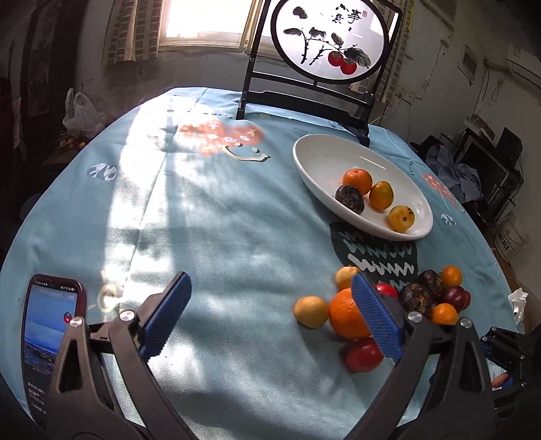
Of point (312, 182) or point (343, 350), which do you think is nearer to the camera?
point (343, 350)

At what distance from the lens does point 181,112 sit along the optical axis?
14.78 inches

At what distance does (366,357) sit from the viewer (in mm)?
112

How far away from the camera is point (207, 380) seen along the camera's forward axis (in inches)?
3.90

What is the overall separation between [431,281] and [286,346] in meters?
0.186

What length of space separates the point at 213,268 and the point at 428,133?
66.94 inches

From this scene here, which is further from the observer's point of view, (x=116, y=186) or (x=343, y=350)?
(x=116, y=186)

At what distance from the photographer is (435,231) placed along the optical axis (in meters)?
0.289

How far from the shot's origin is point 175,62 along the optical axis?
808 mm

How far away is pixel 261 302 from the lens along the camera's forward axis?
15.7 cm

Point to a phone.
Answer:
[44, 338]

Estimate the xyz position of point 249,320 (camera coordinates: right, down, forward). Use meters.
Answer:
(-0.016, 0.080, 0.143)

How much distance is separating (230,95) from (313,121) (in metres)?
0.267

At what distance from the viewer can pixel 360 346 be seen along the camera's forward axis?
120 millimetres

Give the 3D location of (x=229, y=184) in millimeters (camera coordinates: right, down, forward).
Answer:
(-50, -37, 248)

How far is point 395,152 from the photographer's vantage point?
20.62 inches

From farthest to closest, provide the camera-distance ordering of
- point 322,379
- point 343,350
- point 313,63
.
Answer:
point 313,63 > point 343,350 > point 322,379

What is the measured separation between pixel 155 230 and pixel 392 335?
0.198 m
